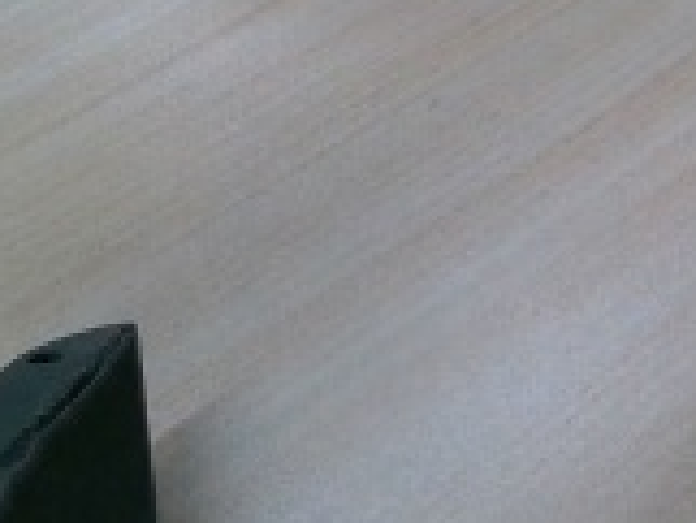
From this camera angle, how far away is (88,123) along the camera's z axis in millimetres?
140

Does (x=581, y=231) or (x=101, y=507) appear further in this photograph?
(x=581, y=231)

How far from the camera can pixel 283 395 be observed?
0.116 m

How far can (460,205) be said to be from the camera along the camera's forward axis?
13.0cm

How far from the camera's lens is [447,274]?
124 millimetres

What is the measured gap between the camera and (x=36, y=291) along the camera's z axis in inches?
4.94

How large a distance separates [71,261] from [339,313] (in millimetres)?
37

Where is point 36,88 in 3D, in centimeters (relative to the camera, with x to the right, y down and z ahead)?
(-4.6, -2.5, 14.4)

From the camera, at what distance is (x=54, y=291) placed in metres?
0.125

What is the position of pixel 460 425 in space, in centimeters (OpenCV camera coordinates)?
(1.4, 2.0, 11.3)

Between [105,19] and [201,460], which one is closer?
[201,460]

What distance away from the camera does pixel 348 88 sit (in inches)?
5.57

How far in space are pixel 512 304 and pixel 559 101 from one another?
3.5 centimetres

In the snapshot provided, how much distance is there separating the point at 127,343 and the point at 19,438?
20 millimetres

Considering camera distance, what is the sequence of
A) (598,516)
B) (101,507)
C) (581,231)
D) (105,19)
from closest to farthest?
1. (101,507)
2. (598,516)
3. (581,231)
4. (105,19)

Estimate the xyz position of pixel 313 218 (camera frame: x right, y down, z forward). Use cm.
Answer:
(-0.4, -0.6, 13.0)

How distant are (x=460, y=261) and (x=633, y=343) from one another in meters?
0.025

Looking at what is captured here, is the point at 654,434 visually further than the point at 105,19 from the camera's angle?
No

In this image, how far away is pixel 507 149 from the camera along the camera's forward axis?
0.134 meters

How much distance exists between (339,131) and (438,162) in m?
0.015

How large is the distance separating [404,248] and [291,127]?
2.6 cm

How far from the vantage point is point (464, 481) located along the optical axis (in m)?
0.109

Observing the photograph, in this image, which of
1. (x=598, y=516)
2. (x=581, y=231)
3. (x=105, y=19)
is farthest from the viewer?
(x=105, y=19)
